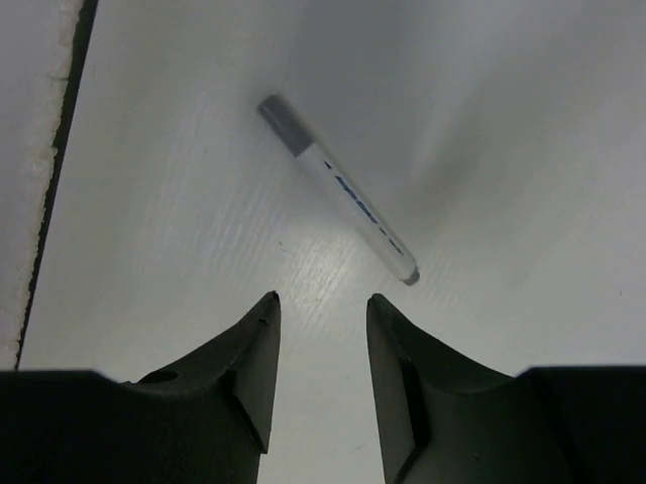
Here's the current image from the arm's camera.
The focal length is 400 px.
To bring the tool in line with the grey cap near (275,110), nudge it left.
The axial distance from the jaws to the grey cap near (275,110) is 9.4 cm.
